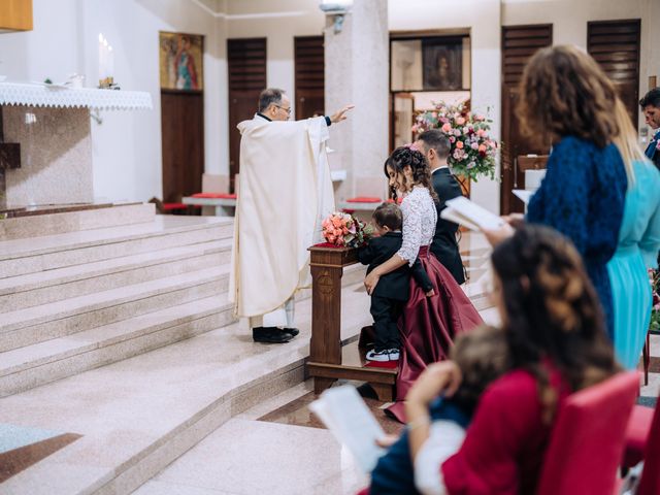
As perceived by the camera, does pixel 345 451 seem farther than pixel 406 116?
No

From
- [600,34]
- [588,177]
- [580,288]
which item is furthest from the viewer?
[600,34]

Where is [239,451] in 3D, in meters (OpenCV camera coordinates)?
(-0.43, 0.97, 4.36)

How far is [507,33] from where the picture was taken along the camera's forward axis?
1200cm

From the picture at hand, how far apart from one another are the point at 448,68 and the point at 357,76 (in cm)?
233

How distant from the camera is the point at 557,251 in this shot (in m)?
1.88

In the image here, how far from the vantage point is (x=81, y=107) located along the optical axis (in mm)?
8406

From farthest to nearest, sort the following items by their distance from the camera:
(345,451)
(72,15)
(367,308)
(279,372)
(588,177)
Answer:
1. (72,15)
2. (367,308)
3. (279,372)
4. (345,451)
5. (588,177)

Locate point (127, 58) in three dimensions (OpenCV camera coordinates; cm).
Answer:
(-248, -232, 1118)

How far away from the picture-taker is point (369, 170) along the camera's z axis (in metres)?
10.8

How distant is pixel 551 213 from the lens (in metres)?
2.60

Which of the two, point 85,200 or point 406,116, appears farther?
point 406,116

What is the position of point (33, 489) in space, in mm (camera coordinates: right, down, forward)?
(-1117, 911, 3439)

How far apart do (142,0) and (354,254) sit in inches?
285

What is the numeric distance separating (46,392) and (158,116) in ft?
24.9

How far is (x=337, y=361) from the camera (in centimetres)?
530

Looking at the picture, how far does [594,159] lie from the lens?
2609mm

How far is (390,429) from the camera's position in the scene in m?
4.74

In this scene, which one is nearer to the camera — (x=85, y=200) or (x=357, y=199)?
(x=85, y=200)

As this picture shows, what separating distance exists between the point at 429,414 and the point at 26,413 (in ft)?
9.23

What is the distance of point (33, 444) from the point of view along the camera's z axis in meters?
3.90

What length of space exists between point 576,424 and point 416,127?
5529 millimetres

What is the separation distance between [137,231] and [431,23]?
6036mm
